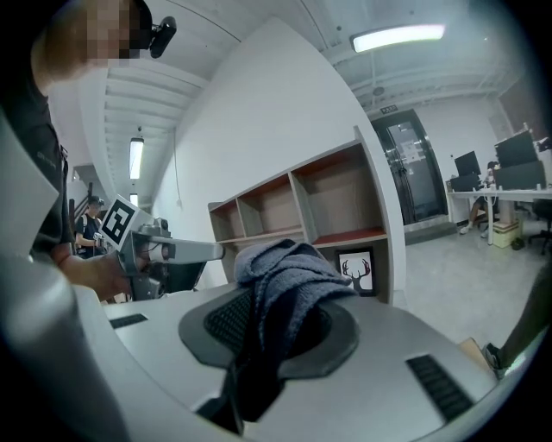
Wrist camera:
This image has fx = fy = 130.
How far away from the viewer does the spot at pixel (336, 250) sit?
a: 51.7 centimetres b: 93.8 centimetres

a

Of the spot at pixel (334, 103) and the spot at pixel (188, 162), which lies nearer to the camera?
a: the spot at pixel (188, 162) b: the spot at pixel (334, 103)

b

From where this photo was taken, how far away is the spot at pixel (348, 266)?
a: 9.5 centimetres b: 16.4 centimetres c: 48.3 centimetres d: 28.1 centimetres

c

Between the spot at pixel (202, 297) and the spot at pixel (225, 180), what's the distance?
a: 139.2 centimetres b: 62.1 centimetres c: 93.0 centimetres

c

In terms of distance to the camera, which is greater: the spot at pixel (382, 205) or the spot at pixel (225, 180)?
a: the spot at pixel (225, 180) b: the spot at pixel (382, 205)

a

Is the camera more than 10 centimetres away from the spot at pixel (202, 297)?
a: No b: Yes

a

